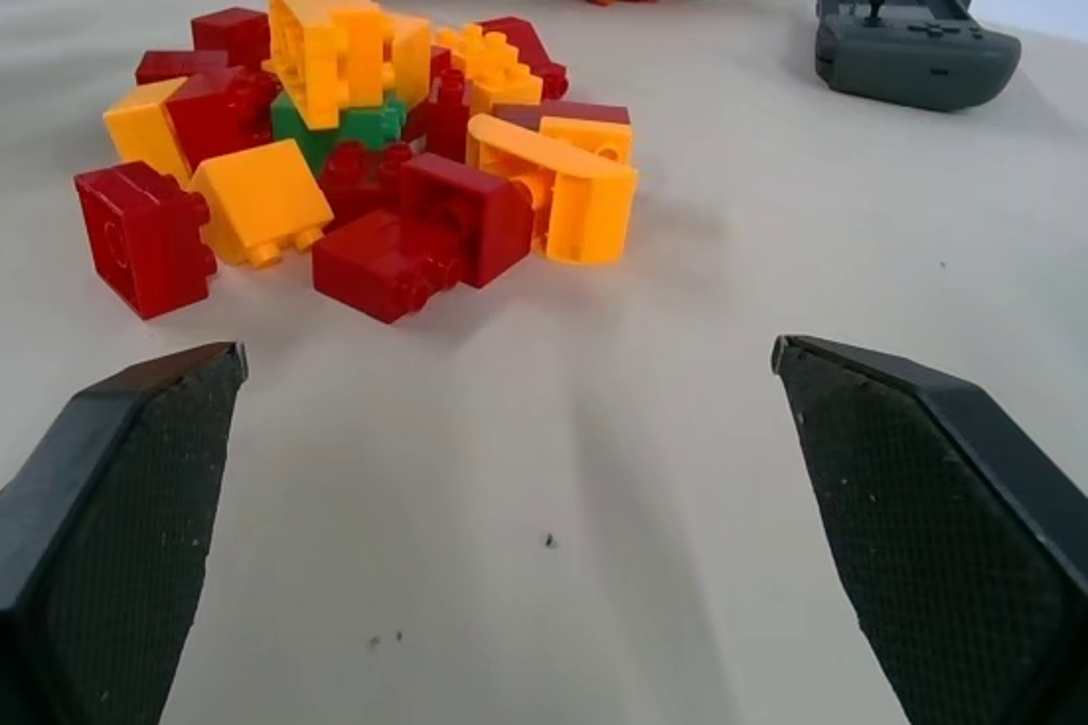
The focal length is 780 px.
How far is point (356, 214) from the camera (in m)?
0.246
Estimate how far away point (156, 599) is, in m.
0.072
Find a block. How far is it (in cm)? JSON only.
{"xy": [149, 253], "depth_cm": 20.1}
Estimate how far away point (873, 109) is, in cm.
40.4
